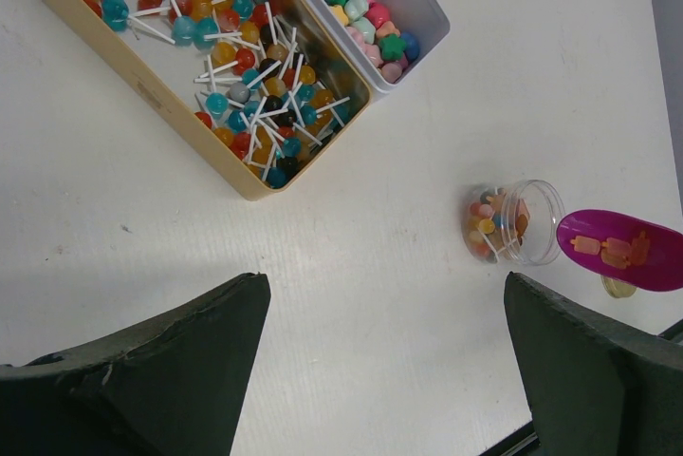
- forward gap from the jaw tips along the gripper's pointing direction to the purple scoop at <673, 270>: 12 cm
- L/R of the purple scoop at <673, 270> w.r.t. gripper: right
